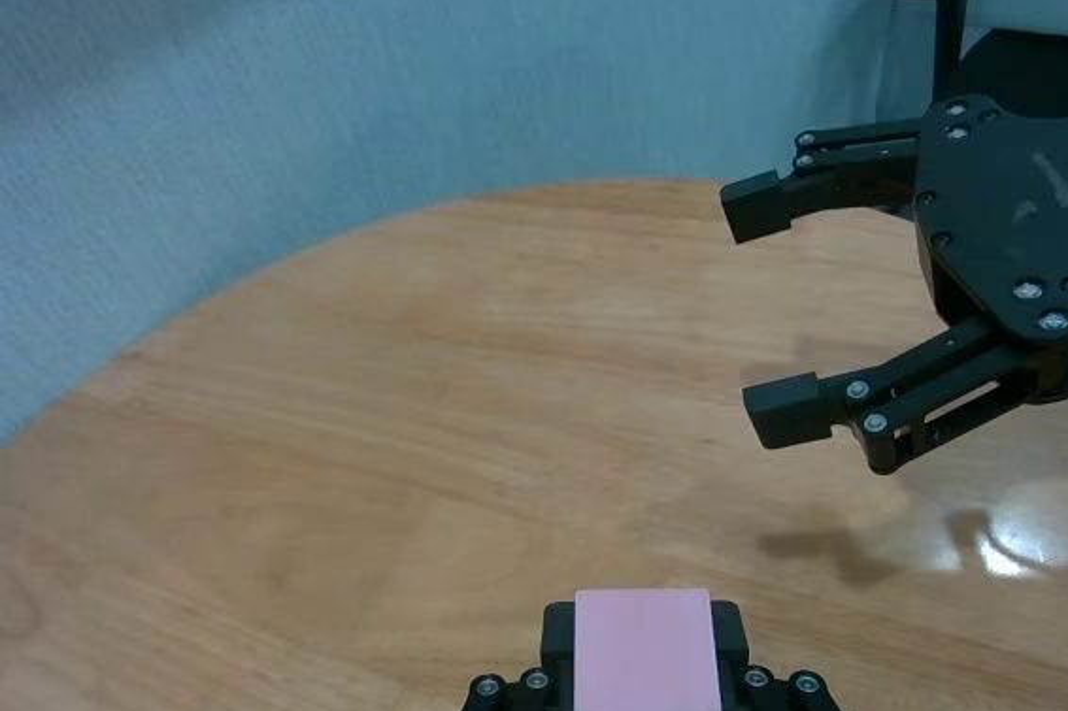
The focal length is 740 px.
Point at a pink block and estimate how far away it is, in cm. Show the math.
Pixel: (648, 693)
Edges: (575, 678), (716, 674)
Apparent size = √((716 - 575)² + (678 - 674)²) = 141 px
True size ≈ 2.9 cm
Depth = focal length · true size / apparent size = 740 · 2.9 / 141 = 15.2 cm
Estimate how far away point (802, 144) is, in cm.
22.6
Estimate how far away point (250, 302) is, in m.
0.421
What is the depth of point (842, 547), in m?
0.266
